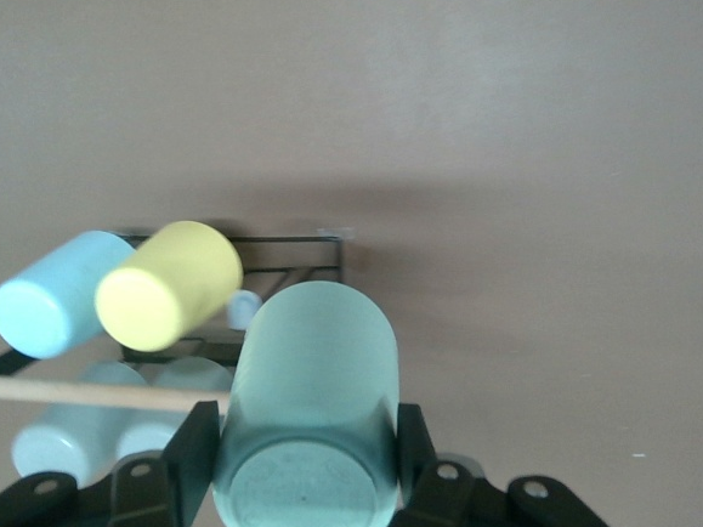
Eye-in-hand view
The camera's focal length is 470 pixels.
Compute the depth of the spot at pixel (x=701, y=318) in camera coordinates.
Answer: 41.1 cm
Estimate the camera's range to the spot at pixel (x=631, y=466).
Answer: 45.9 cm
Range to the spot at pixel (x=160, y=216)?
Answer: 43.9 cm
